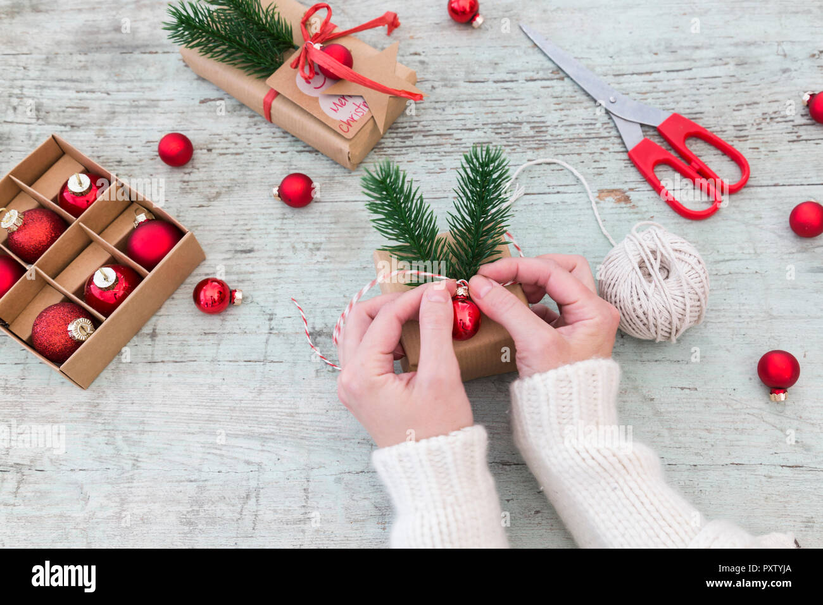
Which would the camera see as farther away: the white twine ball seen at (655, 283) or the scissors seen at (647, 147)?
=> scissors
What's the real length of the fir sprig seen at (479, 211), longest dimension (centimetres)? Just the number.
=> 9.1
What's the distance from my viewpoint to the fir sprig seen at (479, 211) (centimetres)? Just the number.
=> 48.2
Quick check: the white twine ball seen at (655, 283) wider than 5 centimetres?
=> Yep
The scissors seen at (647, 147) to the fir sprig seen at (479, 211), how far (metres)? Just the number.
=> 0.212
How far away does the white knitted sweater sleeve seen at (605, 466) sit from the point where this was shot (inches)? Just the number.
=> 19.2
